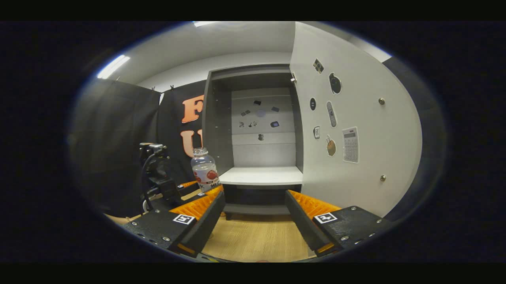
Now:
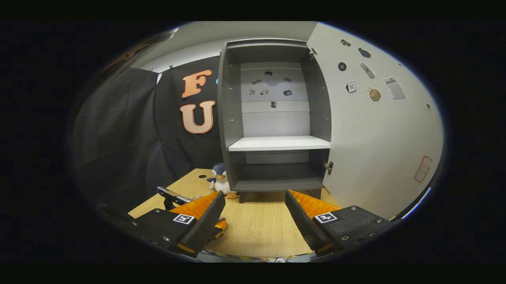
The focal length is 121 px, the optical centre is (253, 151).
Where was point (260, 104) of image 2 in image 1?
[248, 137]
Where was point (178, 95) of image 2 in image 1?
[179, 120]
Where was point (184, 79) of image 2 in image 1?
[183, 102]
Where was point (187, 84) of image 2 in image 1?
[187, 109]
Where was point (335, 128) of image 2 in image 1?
[305, 168]
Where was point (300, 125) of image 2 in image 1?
[286, 156]
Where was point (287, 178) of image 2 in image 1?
[267, 206]
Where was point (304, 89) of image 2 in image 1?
[291, 119]
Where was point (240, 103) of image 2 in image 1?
[230, 135]
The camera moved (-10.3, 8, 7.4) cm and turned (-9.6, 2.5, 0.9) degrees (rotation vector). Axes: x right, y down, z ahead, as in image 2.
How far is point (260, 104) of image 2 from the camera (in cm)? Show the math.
In image 1: (248, 137)
Lens distortion: too large to triangulate
Depth by eye ~ 63.2 cm
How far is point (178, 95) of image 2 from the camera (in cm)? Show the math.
In image 1: (179, 120)
Lens distortion: too large to triangulate
Depth by eye ~ 79.6 cm
